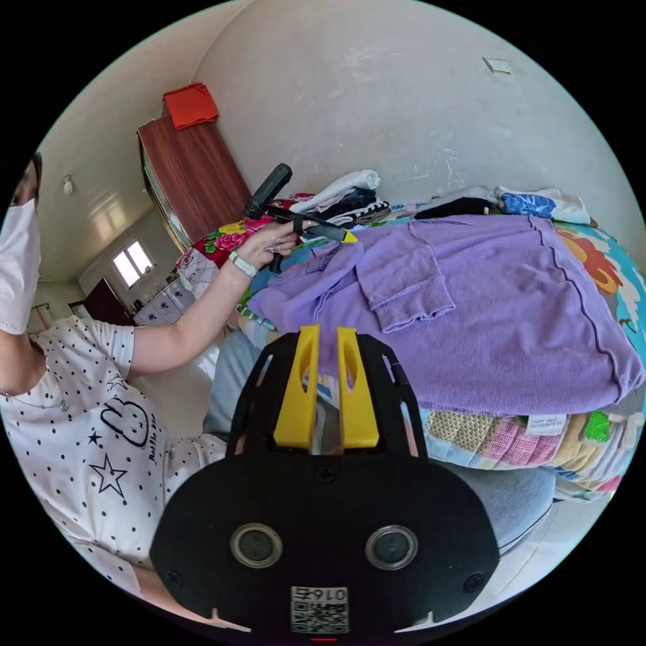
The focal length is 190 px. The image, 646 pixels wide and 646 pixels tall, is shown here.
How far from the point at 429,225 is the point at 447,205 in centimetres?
17.4

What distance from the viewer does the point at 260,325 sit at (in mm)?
493

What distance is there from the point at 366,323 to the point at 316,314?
0.107m

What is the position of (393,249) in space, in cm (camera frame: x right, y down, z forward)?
(17.6, -19.7, 44.3)

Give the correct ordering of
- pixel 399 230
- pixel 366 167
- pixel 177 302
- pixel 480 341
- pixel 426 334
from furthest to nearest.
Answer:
pixel 177 302, pixel 366 167, pixel 399 230, pixel 426 334, pixel 480 341

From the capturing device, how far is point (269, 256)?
1.133 ft

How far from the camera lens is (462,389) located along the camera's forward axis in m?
0.142

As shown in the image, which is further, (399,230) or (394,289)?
(399,230)

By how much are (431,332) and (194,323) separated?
1.369ft

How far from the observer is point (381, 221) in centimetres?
83.5

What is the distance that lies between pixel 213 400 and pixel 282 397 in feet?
1.895

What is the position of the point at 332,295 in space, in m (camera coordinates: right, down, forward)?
(0.014, -0.062, 0.372)

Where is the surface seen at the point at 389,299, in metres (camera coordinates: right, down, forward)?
(0.094, -0.041, 0.266)

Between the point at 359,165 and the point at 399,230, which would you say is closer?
the point at 399,230

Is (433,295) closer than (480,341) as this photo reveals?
No

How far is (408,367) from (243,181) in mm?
2138

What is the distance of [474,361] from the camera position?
0.508ft

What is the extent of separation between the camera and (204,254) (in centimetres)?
91.7

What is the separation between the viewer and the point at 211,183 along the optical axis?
124.7 cm

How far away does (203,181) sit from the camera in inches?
46.87

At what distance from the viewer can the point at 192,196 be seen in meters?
1.175

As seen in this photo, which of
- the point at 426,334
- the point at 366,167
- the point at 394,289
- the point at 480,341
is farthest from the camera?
the point at 366,167

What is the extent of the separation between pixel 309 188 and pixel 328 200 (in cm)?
62.2
